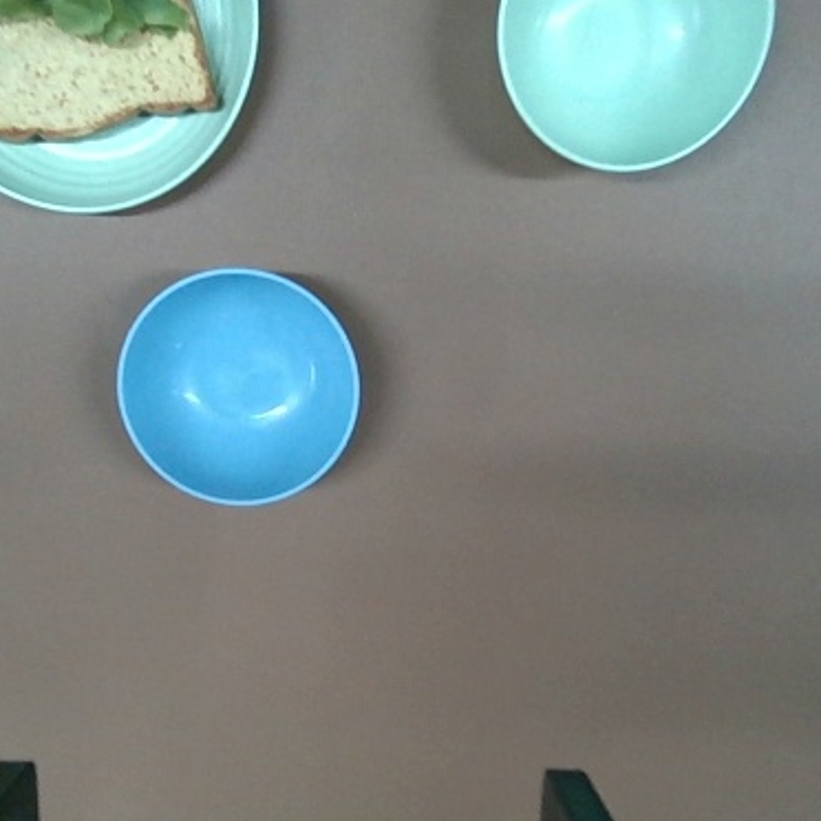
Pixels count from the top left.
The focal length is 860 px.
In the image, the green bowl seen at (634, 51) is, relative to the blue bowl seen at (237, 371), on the right.
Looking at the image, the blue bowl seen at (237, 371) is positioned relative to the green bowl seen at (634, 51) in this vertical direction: down.
